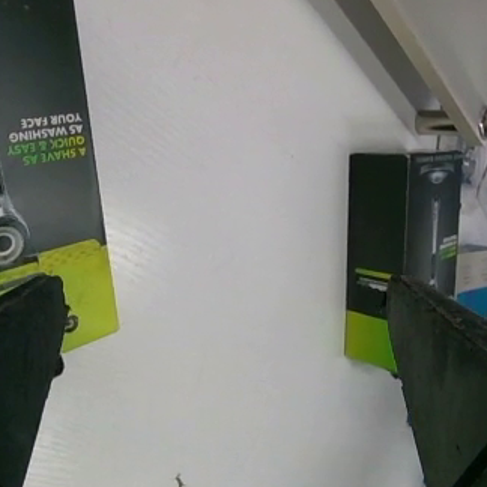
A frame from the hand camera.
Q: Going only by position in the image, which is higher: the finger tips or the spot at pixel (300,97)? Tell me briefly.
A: The spot at pixel (300,97) is higher in the image.
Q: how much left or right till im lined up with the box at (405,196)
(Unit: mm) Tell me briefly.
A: 130 millimeters to the right, roughly.
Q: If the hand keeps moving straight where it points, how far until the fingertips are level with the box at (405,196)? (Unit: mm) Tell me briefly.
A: 224 millimeters or so.
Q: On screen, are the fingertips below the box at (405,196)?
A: Yes.
